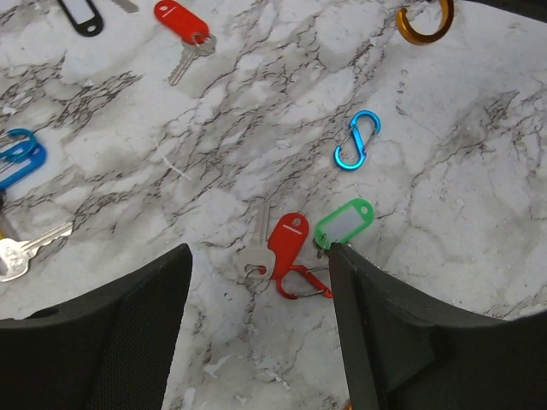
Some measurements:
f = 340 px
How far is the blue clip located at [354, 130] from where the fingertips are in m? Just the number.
0.143
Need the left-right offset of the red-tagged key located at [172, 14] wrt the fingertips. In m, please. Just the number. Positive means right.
-0.072
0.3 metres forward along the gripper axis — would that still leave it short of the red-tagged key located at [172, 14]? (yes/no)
no
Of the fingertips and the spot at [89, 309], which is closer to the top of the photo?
the fingertips
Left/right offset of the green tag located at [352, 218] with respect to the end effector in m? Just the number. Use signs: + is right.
0.062
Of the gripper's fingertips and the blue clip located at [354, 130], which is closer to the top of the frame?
the blue clip located at [354, 130]
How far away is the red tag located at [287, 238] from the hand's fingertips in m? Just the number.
0.079
